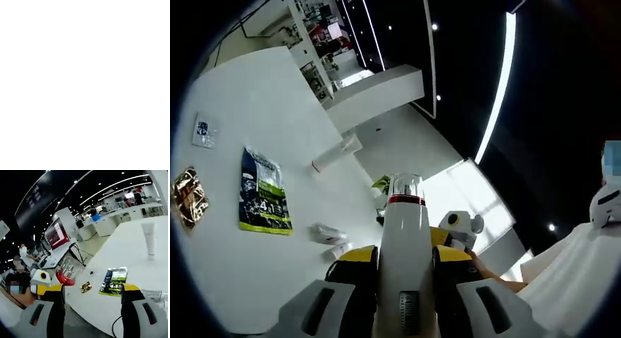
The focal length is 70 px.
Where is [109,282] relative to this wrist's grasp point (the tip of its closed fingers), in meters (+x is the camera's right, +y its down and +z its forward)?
(0.090, 0.082, 0.184)

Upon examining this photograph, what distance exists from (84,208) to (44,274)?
239.09 inches

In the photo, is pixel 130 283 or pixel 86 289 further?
pixel 86 289

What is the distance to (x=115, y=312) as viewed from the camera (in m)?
0.186

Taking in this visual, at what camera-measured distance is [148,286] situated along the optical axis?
0.176 meters

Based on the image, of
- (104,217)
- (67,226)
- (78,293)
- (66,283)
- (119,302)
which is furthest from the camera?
(67,226)

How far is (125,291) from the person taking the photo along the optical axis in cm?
7.7

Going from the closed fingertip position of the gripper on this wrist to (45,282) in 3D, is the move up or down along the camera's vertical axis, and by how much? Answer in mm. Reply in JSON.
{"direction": "down", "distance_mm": 52}

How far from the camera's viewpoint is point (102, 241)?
2.734 metres

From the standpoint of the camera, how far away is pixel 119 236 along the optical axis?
0.636 metres

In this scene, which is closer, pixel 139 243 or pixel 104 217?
pixel 139 243

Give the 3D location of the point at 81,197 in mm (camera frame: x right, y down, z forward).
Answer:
(-328, -3833, 4015)

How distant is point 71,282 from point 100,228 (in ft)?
9.886

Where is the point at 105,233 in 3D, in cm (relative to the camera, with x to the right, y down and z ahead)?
(89.2, -86.6, 288.4)

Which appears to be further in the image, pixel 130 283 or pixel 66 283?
pixel 130 283

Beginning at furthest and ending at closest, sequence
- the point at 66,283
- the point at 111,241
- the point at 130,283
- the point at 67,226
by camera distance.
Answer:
the point at 67,226
the point at 111,241
the point at 130,283
the point at 66,283

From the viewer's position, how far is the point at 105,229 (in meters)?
2.778

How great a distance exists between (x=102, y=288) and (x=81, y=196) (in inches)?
211.01

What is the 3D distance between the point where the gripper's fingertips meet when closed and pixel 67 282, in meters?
0.063

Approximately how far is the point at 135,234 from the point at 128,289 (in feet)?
1.976

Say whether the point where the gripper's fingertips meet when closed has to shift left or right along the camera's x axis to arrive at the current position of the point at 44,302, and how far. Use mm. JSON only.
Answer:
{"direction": "left", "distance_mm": 71}

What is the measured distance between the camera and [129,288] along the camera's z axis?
8.1 centimetres

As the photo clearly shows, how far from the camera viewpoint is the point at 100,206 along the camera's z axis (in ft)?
15.746

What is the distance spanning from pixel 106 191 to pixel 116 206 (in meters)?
1.508

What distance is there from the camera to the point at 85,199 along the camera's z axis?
4.540m

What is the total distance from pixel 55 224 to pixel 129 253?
1.988 ft

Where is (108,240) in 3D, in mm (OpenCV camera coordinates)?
(242, -139, 706)
